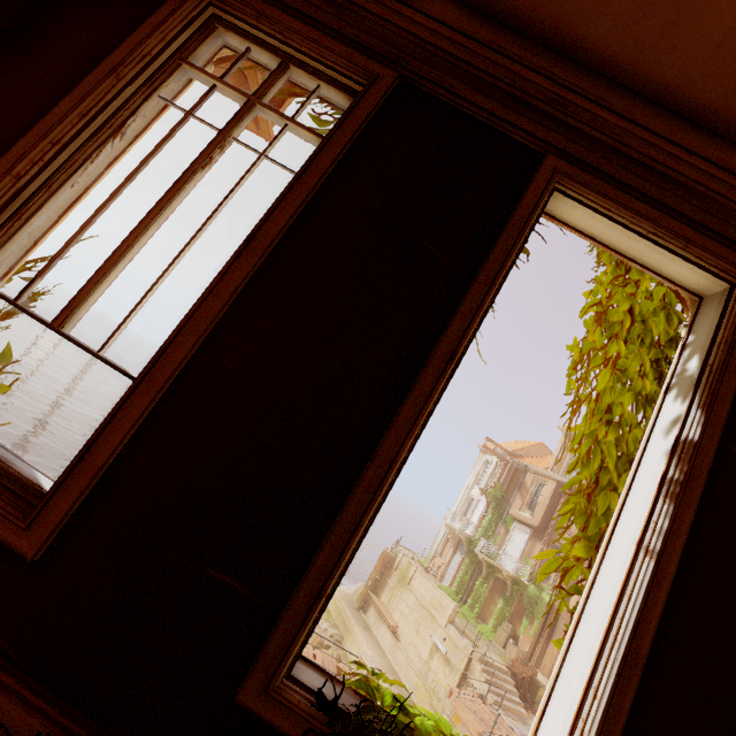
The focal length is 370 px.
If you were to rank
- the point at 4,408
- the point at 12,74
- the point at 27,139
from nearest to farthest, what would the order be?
the point at 27,139, the point at 12,74, the point at 4,408

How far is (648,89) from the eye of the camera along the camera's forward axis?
77.7 inches

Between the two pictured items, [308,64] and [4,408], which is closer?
[308,64]

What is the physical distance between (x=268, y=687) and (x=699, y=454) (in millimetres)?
2015

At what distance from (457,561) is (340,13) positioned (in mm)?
36488

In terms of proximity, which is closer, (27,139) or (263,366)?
(263,366)

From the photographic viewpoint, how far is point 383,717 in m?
1.50

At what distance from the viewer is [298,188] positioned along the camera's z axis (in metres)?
1.82

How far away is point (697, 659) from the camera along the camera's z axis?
1492 mm

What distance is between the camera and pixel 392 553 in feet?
104

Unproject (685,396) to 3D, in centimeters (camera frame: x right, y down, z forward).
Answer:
(156, 14, 180)

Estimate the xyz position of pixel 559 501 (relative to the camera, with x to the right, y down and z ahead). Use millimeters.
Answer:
(14585, 10205, 28031)

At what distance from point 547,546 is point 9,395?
189 ft

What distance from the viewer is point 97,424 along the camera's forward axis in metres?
50.7

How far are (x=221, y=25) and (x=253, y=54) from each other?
219mm

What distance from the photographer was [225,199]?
6.40ft

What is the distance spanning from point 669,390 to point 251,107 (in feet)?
9.00

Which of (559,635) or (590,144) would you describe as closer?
(590,144)

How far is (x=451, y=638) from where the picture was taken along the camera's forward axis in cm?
2250

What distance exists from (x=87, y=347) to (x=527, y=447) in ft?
120

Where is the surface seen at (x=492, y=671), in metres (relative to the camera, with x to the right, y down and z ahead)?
(7.02, 17.05, 20.70)

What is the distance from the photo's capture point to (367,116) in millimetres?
1959

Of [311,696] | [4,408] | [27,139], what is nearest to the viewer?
[311,696]
